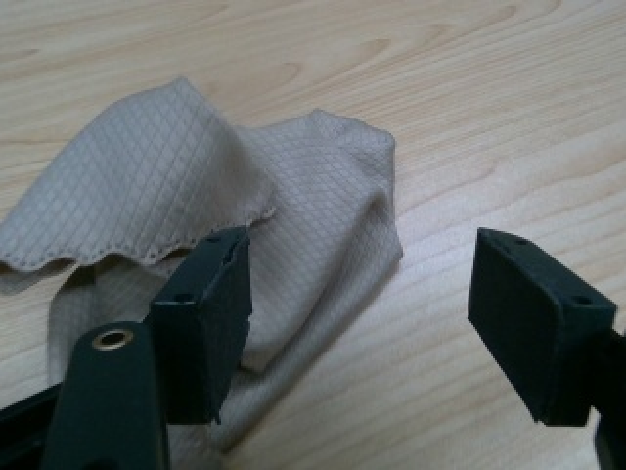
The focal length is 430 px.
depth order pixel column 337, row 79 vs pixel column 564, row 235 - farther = pixel column 337, row 79
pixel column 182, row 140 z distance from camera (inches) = 4.3
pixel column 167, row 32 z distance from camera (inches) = 8.8
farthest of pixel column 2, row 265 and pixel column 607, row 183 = pixel column 607, row 183
